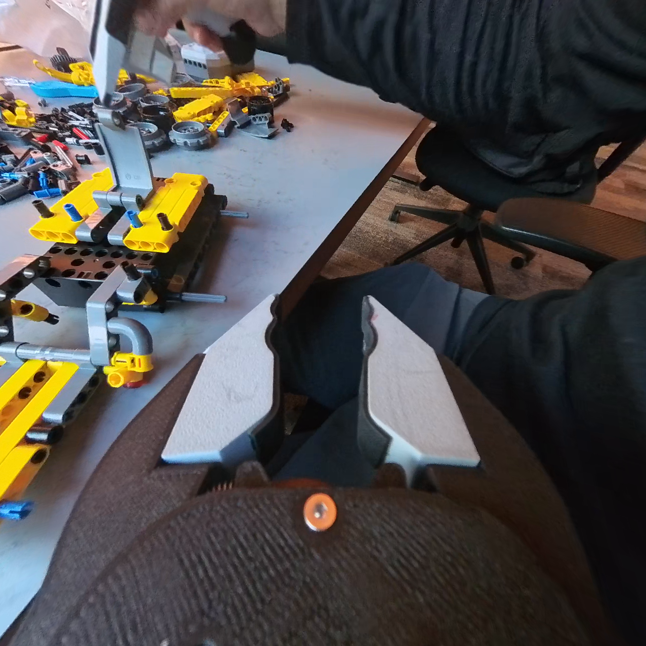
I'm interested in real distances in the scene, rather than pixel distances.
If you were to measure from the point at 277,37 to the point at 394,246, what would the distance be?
883mm

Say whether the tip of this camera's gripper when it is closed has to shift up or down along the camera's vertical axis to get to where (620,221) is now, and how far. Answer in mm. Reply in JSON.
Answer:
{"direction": "up", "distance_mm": 100}

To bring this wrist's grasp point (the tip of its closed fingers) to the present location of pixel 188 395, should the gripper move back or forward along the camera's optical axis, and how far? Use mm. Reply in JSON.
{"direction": "back", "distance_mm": 75}

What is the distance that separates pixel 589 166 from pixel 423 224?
2.278ft

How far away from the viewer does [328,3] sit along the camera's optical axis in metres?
0.233

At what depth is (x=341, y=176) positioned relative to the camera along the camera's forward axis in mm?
269

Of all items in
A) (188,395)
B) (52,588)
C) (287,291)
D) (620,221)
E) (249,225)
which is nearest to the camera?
(52,588)

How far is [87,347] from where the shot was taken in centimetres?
14.4

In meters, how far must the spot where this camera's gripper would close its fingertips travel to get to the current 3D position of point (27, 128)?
0.358

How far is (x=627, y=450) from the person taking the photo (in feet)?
0.377

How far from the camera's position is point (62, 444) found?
0.385ft

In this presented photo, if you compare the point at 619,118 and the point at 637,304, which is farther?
the point at 619,118

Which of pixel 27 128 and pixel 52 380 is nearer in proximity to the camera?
pixel 52 380

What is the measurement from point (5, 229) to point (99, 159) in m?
0.106

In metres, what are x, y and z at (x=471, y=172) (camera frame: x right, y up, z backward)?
(0.442, 0.449, -0.808)

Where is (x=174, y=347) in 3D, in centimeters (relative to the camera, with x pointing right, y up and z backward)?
(-8.1, -1.4, -14.8)

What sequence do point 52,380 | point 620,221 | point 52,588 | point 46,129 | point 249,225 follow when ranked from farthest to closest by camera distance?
point 620,221 > point 46,129 > point 249,225 > point 52,380 > point 52,588

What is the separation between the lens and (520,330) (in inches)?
7.83

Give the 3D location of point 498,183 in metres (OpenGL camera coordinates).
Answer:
(0.506, 0.402, -0.782)

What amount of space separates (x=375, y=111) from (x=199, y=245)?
354 millimetres

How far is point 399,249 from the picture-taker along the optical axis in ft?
4.112

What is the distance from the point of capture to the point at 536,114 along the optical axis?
26.4 centimetres

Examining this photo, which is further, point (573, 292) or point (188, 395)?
point (573, 292)

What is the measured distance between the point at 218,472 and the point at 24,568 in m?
0.100

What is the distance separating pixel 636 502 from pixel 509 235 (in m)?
0.283

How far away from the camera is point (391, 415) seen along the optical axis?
0.237 feet

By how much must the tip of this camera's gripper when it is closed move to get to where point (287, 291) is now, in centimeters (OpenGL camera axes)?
(-2.4, 0.6, -3.1)
